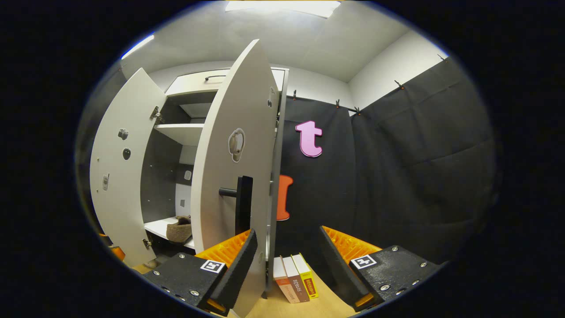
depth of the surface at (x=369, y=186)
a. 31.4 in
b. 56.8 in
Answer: a
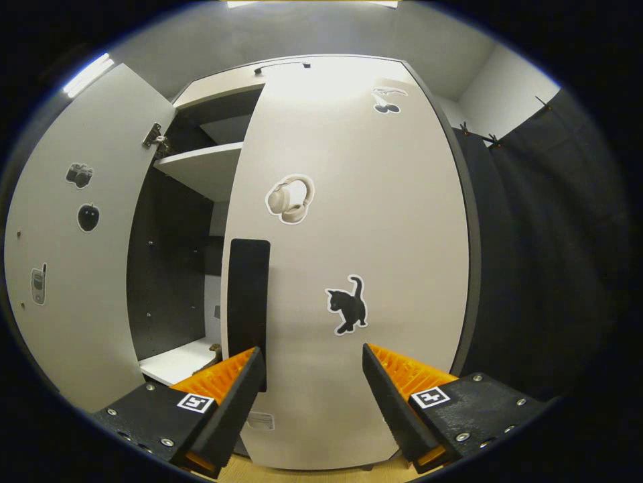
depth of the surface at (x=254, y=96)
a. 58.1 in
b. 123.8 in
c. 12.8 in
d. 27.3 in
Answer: c
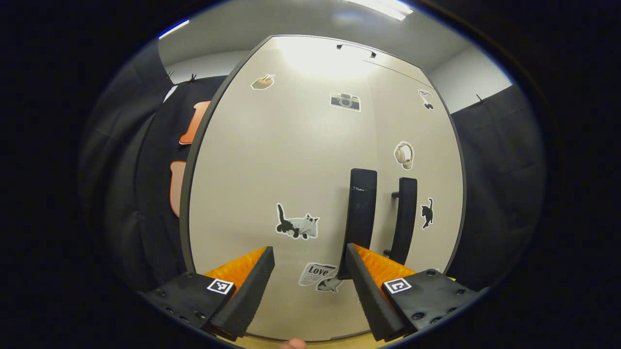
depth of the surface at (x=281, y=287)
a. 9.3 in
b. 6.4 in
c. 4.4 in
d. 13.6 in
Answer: b
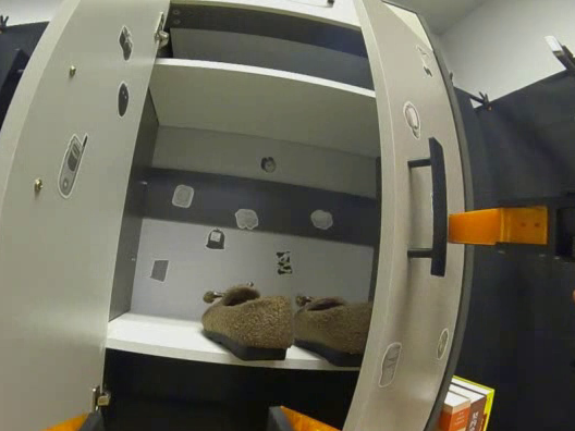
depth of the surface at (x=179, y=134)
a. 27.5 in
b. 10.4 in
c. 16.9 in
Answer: a
